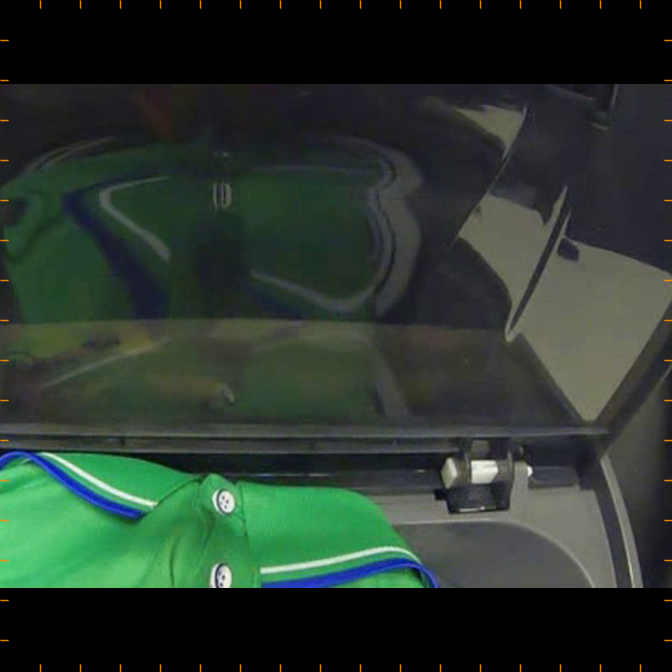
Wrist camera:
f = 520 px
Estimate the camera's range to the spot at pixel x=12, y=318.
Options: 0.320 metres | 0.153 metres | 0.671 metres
0.153 metres
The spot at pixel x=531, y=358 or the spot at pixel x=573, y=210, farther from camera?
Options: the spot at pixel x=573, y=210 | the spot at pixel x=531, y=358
the spot at pixel x=531, y=358
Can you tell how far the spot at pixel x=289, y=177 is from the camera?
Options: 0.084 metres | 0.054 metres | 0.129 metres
0.129 metres
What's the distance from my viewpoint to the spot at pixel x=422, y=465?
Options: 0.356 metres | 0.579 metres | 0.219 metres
0.219 metres
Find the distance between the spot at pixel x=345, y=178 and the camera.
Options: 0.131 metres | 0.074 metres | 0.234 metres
0.131 metres
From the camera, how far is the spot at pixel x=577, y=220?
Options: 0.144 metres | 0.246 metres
0.144 metres
